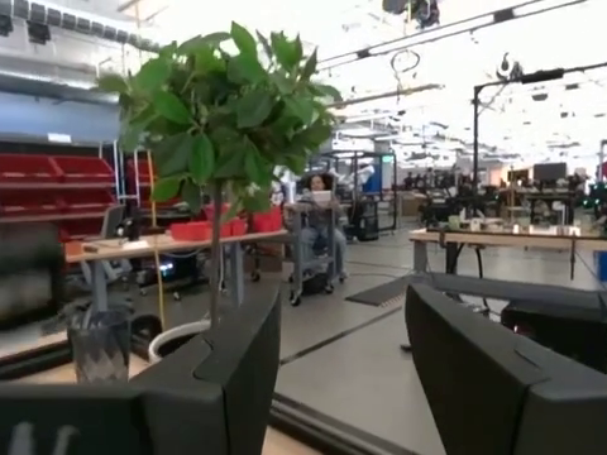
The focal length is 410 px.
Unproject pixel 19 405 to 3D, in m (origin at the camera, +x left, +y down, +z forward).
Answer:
(0.025, 0.015, 0.035)

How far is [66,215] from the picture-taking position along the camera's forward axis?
4.494 meters

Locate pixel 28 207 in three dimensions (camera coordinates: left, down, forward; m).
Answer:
(2.888, -0.205, 4.244)

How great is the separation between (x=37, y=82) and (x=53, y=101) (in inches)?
9.68

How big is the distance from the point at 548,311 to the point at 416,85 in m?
3.416

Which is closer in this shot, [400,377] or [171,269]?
[400,377]

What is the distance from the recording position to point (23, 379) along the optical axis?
2.088 feet

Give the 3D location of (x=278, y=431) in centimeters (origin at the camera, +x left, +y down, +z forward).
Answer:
(3.0, 24.6, 48.7)

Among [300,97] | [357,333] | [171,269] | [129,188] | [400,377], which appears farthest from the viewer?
[129,188]

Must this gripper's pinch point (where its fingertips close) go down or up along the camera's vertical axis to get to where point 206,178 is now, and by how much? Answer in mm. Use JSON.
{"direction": "up", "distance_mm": 61}

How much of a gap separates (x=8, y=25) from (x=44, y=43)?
0.348 m

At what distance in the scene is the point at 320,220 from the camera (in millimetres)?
4160

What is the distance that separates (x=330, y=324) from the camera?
3331mm

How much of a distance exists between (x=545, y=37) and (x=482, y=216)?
2.317m

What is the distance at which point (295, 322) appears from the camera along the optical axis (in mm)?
3389

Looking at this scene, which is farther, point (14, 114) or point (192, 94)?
point (14, 114)

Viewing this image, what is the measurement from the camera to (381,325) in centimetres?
327.4

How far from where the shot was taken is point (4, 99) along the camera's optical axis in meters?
4.448

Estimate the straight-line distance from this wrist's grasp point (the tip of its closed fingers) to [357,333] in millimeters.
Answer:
3157

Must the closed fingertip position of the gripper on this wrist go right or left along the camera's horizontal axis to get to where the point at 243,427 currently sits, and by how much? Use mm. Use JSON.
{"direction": "left", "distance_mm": 20}

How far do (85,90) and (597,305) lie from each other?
5426 mm

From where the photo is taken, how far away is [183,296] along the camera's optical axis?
4026mm

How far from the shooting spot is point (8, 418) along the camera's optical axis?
0.035 meters

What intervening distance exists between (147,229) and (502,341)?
355.4 centimetres

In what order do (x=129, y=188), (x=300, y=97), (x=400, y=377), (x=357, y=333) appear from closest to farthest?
(x=300, y=97), (x=400, y=377), (x=357, y=333), (x=129, y=188)

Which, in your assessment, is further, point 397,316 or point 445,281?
point 397,316

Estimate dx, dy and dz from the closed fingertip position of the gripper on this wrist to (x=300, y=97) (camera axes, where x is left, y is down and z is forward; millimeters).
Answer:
(13, -130, 242)
